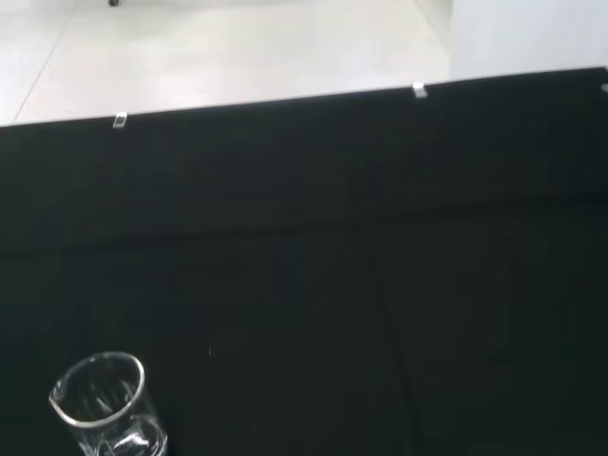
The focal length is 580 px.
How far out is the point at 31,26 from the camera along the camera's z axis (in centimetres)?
328.9

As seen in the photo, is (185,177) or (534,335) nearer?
(534,335)

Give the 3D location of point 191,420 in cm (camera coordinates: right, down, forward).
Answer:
(-10.5, 17.5, 53.2)

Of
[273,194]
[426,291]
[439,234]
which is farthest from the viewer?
[273,194]

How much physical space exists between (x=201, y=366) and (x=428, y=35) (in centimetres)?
268.7

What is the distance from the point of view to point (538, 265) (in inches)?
26.04

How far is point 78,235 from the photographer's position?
74.7 centimetres

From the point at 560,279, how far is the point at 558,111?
0.386 m

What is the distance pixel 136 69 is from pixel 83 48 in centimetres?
43.5

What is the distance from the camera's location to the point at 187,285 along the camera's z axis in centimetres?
66.6

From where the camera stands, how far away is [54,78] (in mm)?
2755

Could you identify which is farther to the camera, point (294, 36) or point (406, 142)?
point (294, 36)

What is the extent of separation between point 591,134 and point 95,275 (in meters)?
0.719

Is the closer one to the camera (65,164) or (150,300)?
(150,300)

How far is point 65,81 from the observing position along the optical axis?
8.929ft

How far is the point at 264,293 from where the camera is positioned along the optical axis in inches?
25.59

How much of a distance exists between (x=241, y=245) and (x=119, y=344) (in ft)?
0.612

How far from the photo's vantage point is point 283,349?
0.588 meters

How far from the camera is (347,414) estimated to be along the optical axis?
52.7 centimetres

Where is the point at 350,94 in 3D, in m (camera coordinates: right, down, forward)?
(0.075, -0.234, 1.004)

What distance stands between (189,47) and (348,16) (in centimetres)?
87.5

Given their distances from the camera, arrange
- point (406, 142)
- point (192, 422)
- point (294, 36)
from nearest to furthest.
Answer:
point (192, 422), point (406, 142), point (294, 36)

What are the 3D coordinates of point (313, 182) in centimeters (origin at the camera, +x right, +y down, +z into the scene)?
(0.9, -6.5, 81.0)
